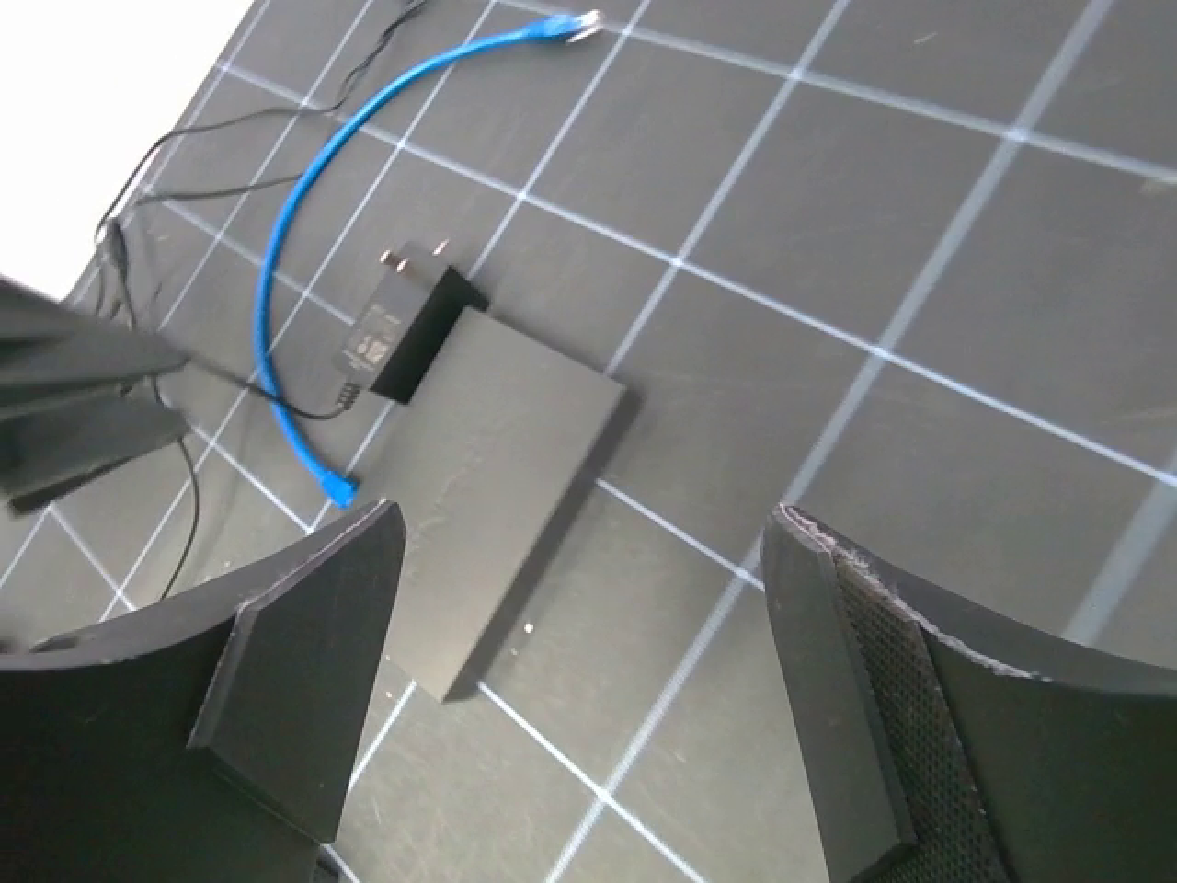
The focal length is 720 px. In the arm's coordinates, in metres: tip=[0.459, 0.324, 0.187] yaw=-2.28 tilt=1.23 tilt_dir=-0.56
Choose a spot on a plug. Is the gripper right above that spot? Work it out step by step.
Plug: at (390, 348)
Where the gripper would land: (737, 608)
Offset right in the image ≈ -0.150 m
Offset up in the image ≈ 0.122 m
Image right, in the arm's axes = (cos(yaw), sin(yaw)) = (cos(-2.28), sin(-2.28)) = (-0.651, -0.759)
Image up, in the arm's axes = (-sin(yaw), cos(yaw)) = (0.759, -0.651)
Move = offset right × image right + offset up × image up = -0.150 × (-0.651, -0.759) + 0.122 × (0.759, -0.651) = (0.190, 0.034) m
Goal = tip + move = (0.459, 0.324) + (0.190, 0.034) = (0.649, 0.358) m
Distance to move = √(0.190² + 0.034²) = 0.193 m
Lined up (within 0.02 m)? 0.193 ≥ 0.02, so no
